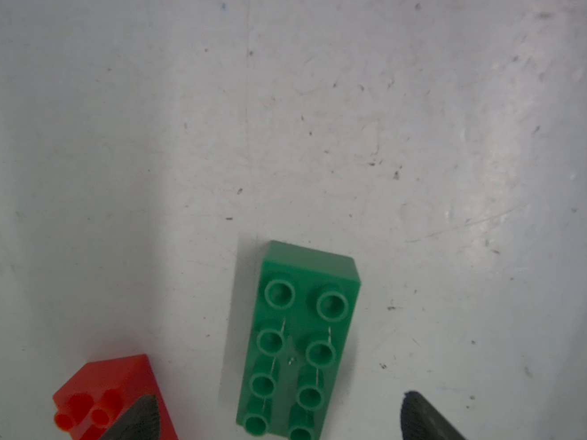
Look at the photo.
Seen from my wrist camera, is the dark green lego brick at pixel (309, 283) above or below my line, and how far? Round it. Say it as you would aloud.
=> Four centimetres up
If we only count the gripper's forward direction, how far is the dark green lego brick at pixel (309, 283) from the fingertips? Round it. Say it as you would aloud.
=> One centimetre
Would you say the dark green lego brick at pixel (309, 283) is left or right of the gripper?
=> Right
